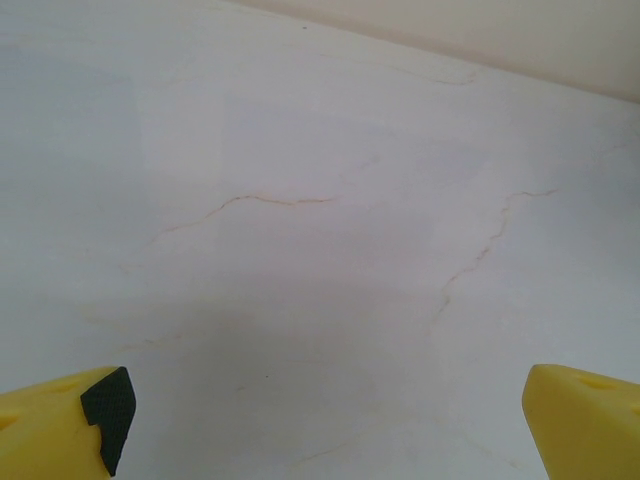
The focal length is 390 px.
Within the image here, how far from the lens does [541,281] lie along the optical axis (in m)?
0.292

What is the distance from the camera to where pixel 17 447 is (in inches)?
2.41

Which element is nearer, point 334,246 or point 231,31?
point 334,246

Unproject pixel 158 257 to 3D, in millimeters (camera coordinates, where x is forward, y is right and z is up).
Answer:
(231, -95, -11)

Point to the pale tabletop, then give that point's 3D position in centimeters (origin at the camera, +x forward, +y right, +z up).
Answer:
(320, 201), at (28.8, 0.0, 2.8)

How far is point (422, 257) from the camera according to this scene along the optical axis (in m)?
0.279

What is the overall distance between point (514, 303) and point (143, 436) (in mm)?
240

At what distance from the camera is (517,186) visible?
14.05 inches

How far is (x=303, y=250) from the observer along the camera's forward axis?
0.848 ft

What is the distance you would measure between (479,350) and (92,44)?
39.2cm

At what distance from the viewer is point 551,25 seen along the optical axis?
461 millimetres

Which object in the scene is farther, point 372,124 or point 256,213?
point 372,124

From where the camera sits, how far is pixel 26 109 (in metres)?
0.275

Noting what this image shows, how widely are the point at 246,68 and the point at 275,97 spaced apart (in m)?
0.047

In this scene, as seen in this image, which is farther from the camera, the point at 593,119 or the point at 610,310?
the point at 593,119

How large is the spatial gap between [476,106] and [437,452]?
0.357 m

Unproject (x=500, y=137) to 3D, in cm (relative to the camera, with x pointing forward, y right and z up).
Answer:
(40.0, 18.4, 10.4)

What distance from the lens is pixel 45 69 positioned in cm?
30.5
